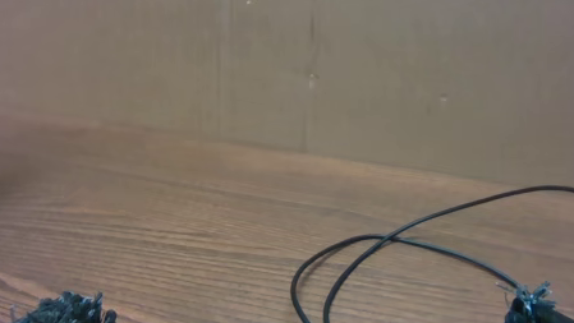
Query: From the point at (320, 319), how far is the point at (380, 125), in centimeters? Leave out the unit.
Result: 34.3
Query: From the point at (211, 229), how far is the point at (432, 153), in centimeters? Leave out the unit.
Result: 33.7
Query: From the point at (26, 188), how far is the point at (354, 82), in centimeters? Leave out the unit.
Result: 45.4
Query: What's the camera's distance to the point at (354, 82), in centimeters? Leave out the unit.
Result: 59.7
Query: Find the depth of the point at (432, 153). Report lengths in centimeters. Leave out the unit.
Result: 59.7
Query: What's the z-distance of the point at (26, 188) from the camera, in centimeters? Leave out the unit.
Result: 52.9
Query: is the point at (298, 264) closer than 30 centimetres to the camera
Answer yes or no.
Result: no
